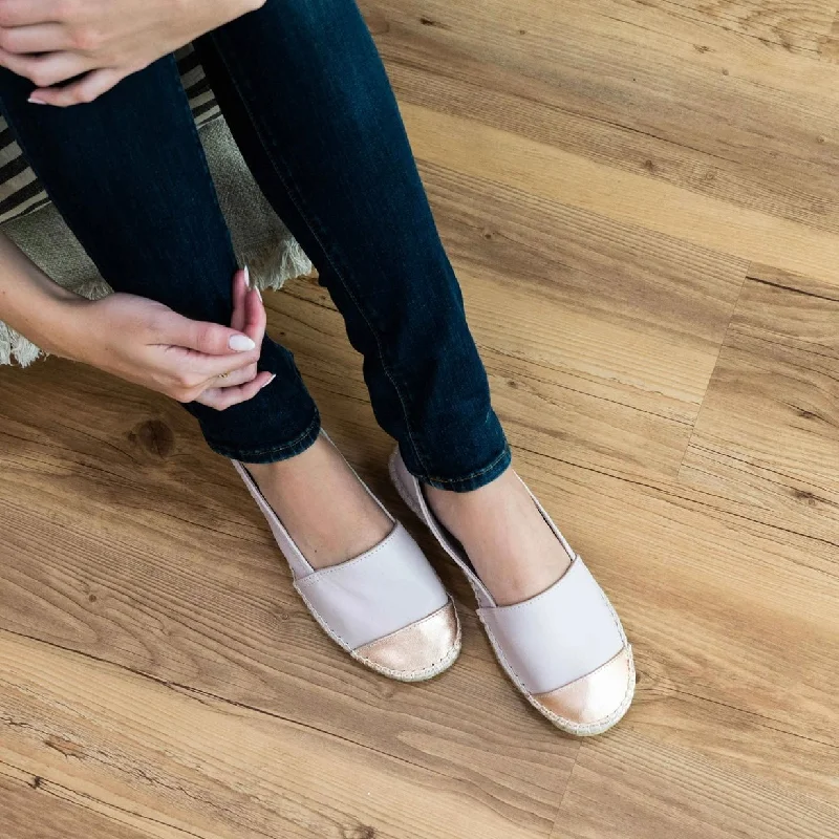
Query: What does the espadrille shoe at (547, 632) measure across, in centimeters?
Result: 8.4 cm or so.
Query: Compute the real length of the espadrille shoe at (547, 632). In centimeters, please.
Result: It comes to about 23.0 cm.
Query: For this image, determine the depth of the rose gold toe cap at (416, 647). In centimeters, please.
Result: 96.0 cm.
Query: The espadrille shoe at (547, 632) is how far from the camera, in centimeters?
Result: The depth is 94.1 cm.
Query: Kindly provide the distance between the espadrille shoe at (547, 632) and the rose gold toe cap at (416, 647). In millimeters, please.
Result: About 90 mm.
